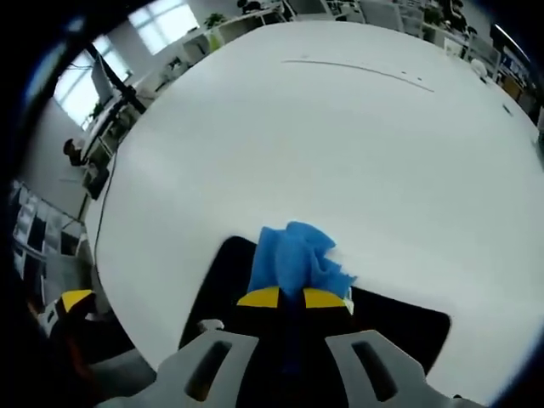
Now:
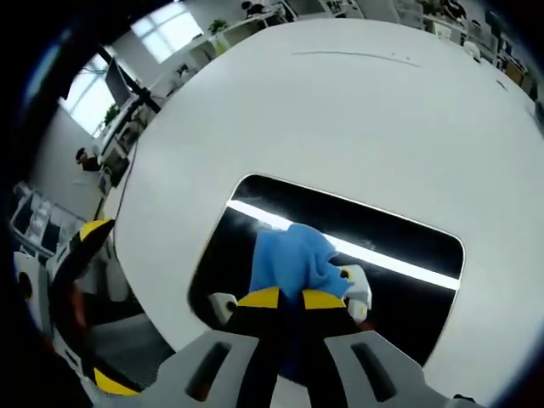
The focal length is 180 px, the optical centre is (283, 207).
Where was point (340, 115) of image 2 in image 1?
[345, 159]
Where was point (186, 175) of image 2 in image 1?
[163, 213]
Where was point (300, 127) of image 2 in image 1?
[295, 173]
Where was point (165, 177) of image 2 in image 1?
[142, 207]
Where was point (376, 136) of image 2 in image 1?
[385, 195]
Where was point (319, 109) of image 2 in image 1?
[319, 146]
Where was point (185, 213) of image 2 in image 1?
[165, 262]
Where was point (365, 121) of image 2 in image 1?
[374, 172]
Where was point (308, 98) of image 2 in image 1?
[307, 127]
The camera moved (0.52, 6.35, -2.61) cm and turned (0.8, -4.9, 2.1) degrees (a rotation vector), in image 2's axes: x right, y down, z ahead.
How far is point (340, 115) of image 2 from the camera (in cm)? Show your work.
In image 1: (345, 159)
Lens distortion: too large to triangulate
Estimated depth ≈ 18.9 cm
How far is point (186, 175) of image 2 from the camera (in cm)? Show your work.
In image 1: (163, 213)
Lens distortion: too large to triangulate
Estimated depth ≈ 23.4 cm
